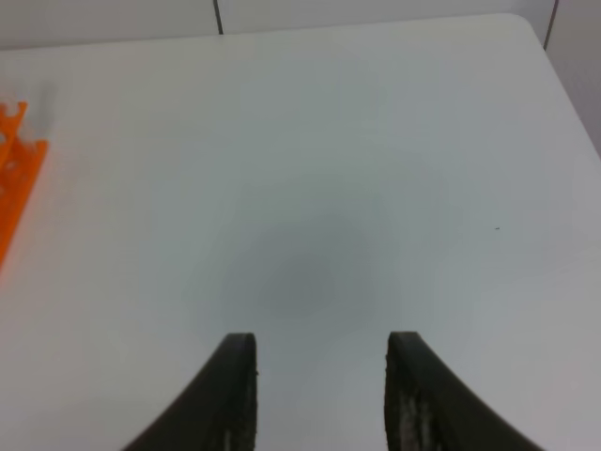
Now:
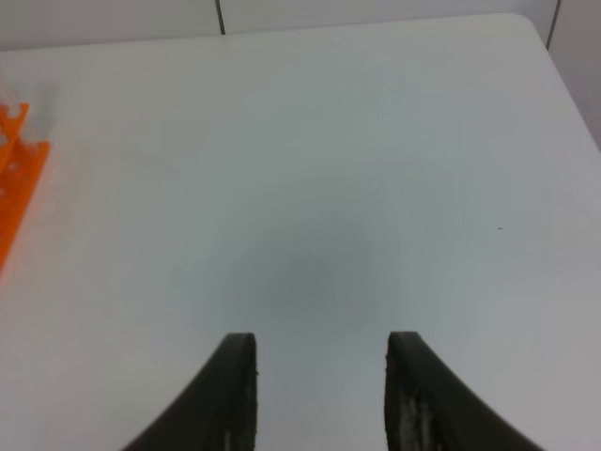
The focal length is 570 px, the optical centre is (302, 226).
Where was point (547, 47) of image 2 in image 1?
[545, 47]
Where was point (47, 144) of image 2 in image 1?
[45, 142]
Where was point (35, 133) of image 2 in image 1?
[33, 132]
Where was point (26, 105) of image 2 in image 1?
[24, 104]
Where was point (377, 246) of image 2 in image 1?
[375, 246]
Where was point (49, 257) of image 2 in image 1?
[48, 257]
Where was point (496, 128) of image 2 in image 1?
[494, 128]
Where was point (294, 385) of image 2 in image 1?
[293, 385]
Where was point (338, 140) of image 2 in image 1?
[337, 140]
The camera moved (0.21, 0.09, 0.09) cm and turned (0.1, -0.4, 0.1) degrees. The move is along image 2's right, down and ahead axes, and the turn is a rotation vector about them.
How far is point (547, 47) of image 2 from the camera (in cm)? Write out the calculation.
Same point in image 1: (545, 47)
Lens distortion: small
Corrected for the turn = (545, 47) rotated by (-0.1, 0.4, -0.1) degrees = (549, 47)
Shift in x = 549 − 547 = 2 px, too small to triangulate
Estimated depth ≈ 68.1 cm
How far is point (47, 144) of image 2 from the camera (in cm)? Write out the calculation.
Same point in image 1: (45, 142)
Lens distortion: small
Corrected for the turn = (45, 142) rotated by (-0.1, 0.4, -0.1) degrees = (50, 144)
Shift in x = 50 − 47 = 3 px, too small to triangulate
Estimated depth ≈ 56.9 cm
